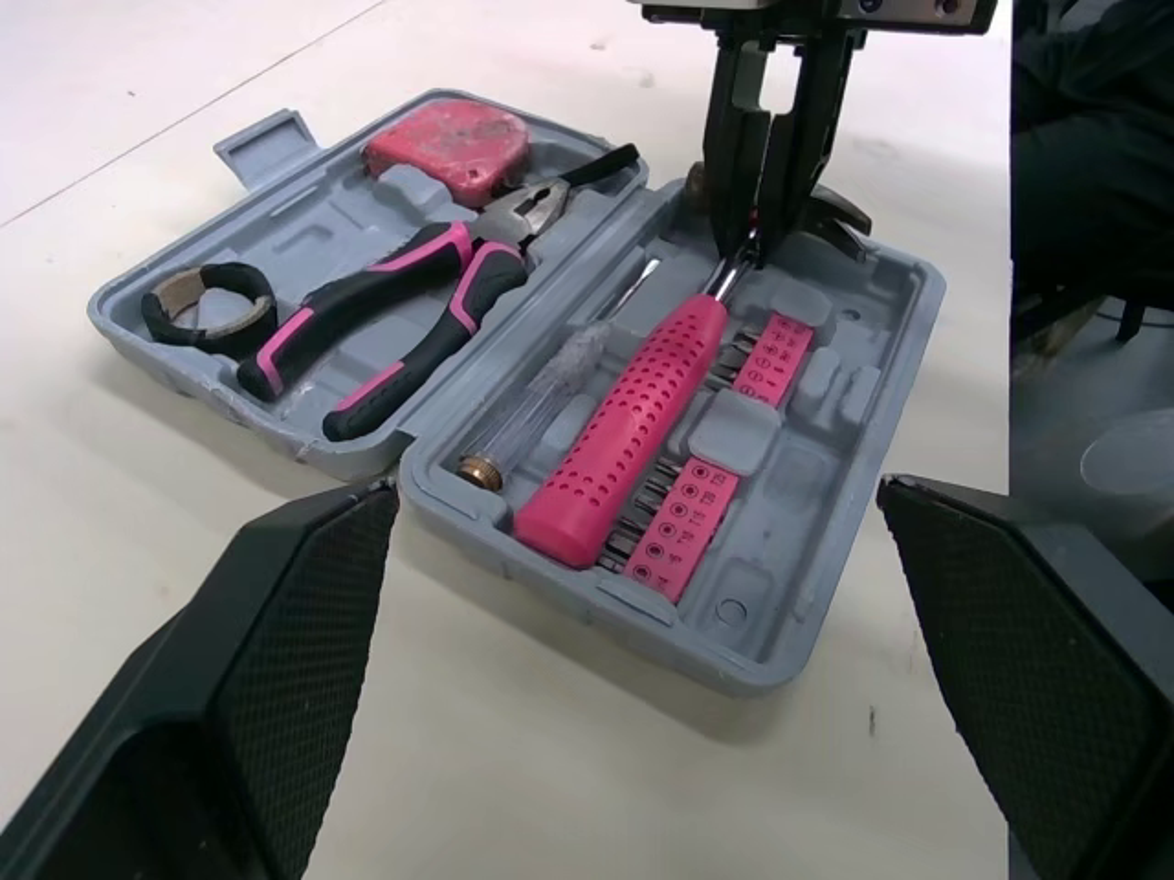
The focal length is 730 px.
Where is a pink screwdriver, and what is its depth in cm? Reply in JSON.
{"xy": [569, 517], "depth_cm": 19.4}
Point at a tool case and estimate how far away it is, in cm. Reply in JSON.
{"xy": [316, 219], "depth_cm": 28.3}
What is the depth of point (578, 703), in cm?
18.3
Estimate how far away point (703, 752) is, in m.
0.177
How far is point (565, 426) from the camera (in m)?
0.225
